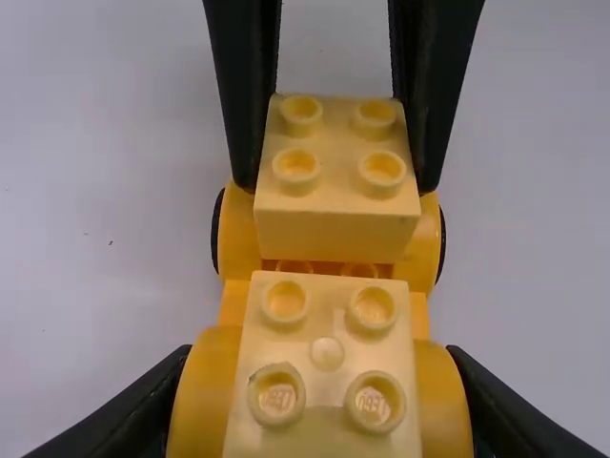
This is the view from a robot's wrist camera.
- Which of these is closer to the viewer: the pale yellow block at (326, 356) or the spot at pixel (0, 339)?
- The pale yellow block at (326, 356)
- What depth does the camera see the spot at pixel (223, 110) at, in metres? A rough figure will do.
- About 0.07 m
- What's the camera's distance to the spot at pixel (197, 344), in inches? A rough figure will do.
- About 3 in
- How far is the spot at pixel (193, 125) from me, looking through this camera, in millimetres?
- About 151 mm
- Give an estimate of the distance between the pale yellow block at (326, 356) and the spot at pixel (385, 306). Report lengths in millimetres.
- About 15 mm
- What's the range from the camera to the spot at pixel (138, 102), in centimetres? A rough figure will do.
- About 16 cm
